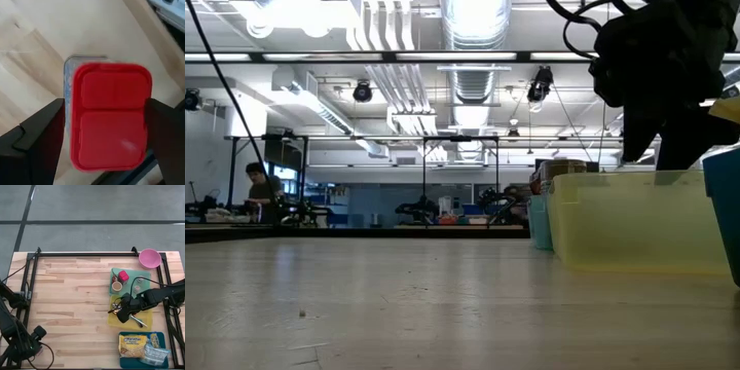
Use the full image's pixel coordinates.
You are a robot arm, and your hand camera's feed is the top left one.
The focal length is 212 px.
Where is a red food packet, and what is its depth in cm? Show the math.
Pixel: (111, 116)
Opposite edges: (108, 171), (112, 62)
Size in pixels = √((112 − 108)² + (171 − 62)²) = 109 px
Real size ≈ 6.6 cm
Depth = focal length × real size ÷ size in pixels = 212 × 6.6 ÷ 109 = 12.8 cm
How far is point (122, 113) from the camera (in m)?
0.123
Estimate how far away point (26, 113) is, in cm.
19.4
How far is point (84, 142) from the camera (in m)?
0.122
